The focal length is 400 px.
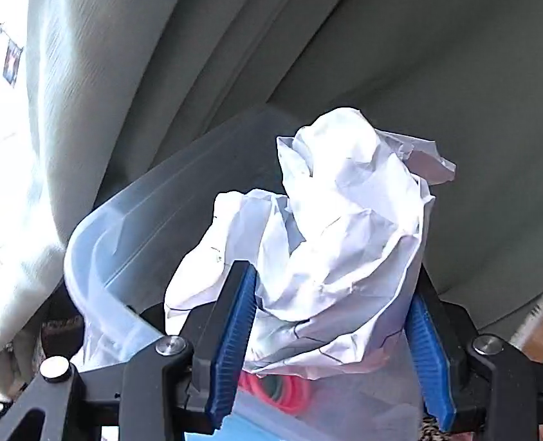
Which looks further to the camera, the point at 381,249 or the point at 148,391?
the point at 381,249

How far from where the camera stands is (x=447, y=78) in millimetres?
413

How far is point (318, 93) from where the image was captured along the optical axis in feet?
1.45

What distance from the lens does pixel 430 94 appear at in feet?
1.40

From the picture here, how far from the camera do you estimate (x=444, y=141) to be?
45.6 centimetres

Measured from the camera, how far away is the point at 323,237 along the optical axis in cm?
10.6

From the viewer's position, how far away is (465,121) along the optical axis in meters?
0.44

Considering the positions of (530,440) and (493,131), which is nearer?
(530,440)

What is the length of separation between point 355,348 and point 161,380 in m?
0.06

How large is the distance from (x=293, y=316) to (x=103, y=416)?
2.45 inches

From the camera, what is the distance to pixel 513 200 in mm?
489

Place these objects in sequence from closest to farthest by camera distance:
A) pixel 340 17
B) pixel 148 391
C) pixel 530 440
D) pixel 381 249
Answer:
1. pixel 530 440
2. pixel 148 391
3. pixel 381 249
4. pixel 340 17

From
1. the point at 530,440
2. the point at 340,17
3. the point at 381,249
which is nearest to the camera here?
the point at 530,440

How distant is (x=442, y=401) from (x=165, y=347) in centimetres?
6.0

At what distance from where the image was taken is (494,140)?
44.5 cm

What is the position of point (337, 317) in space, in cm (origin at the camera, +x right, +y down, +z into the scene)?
(1.8, 2.8, 11.1)

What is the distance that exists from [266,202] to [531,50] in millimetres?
439

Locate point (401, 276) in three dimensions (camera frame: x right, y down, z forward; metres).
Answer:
(0.035, 0.016, 0.103)

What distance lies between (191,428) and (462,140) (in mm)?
482

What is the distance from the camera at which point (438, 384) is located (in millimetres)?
76

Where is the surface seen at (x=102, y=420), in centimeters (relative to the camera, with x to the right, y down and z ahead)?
(-3.8, 4.5, 7.3)

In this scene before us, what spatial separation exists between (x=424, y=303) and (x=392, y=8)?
0.38 meters
